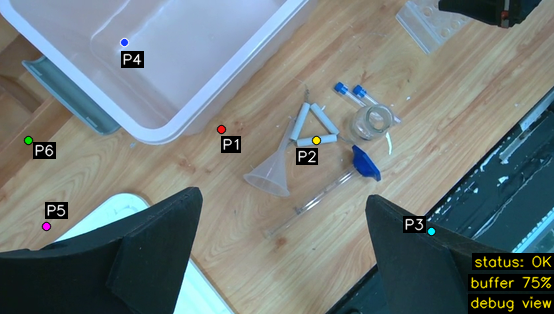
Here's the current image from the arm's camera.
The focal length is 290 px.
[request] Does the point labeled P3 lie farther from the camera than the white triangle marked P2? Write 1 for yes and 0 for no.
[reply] 0
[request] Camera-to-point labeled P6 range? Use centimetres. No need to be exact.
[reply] about 37 cm
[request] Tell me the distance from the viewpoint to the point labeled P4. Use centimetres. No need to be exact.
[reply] about 41 cm
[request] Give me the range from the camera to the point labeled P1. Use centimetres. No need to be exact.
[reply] about 41 cm
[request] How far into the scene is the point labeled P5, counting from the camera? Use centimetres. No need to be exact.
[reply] about 39 cm
